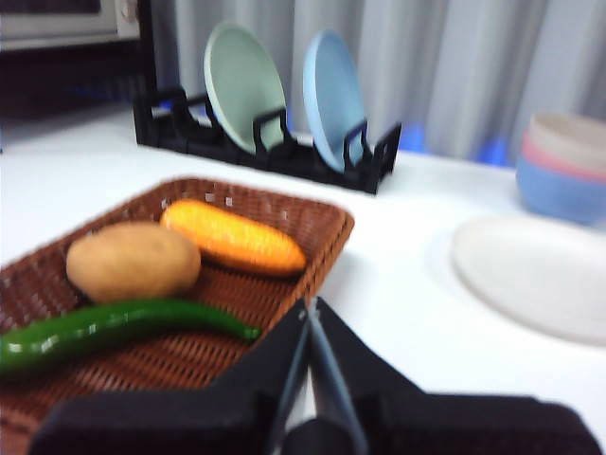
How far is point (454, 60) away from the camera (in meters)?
0.71

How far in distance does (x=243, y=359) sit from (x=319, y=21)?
0.76 metres

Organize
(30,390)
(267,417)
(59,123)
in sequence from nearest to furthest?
(267,417)
(30,390)
(59,123)

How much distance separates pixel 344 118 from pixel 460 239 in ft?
0.97

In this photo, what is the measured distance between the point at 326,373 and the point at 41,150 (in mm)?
702

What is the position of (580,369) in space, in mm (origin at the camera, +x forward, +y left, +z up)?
(320, -202, -107)

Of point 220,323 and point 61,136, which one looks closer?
point 220,323

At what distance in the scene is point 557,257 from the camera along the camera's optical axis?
0.46 m

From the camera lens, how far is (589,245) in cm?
46.8

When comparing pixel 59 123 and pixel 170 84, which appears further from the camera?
pixel 170 84

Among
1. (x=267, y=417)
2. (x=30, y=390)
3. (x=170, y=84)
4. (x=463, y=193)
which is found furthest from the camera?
(x=170, y=84)

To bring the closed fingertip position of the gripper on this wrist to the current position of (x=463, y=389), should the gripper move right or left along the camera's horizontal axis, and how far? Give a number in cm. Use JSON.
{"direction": "right", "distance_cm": 10.4}

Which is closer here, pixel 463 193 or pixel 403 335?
pixel 403 335

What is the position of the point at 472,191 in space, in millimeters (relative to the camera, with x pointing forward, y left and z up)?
(626, -238, 50)

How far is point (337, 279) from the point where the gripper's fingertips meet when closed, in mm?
280

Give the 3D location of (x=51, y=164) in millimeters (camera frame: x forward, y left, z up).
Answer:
(601, 362, 86)

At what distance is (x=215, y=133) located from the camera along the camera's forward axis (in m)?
0.73

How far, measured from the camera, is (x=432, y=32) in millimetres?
721

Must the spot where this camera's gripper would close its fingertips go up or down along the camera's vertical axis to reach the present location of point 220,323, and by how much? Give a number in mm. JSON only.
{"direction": "down", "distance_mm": 38}

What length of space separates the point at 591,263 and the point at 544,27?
41.5 centimetres

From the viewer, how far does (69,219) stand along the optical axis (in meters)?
0.47

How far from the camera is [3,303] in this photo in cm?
27.0

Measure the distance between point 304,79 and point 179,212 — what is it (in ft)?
0.85

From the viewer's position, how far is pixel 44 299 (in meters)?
0.29

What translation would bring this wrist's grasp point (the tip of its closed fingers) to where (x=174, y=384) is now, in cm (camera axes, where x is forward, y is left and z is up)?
(13.7, 8.4, -6.6)

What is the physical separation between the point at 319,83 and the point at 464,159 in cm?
32.4

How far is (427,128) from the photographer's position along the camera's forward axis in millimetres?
783
